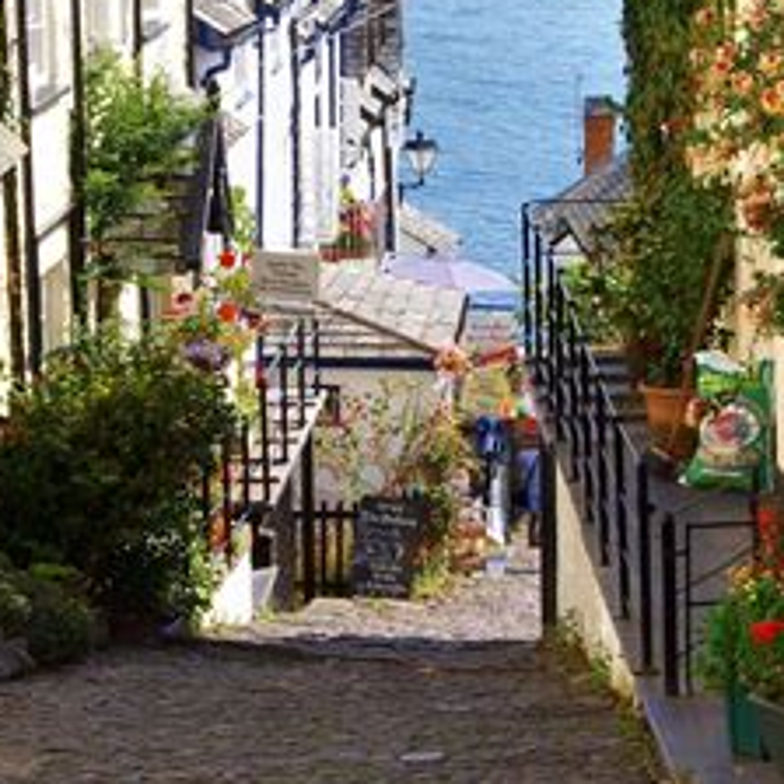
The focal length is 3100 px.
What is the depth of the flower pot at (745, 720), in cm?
1374.2
